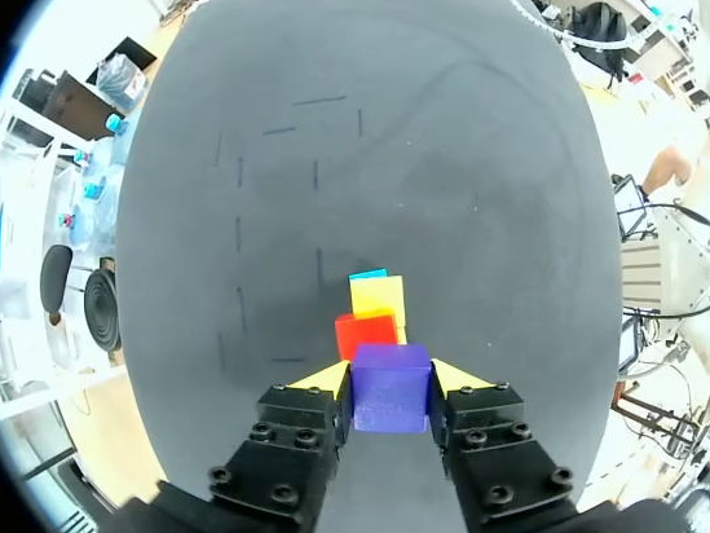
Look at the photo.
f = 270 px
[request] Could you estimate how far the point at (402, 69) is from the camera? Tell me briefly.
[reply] It's roughly 256 mm from the lens.
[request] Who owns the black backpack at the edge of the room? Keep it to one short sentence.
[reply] I can't tell who owns it from this picture.
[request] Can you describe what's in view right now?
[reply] A top-down fisheye view of a dark grey table with short dark tape marks and a few coloured blocks near my black gripper, surrounded by a cluttered room with large water bottles on one side and a person's bare limb visible on the other.
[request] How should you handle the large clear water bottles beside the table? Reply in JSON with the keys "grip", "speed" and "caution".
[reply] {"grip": "firm but not crushing, with support from below if they are full", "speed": "slow", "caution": "keep them upright and away from electronics in case they leak"}
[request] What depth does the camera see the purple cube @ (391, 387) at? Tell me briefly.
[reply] The camera is 93 mm from the purple cube @ (391, 387).
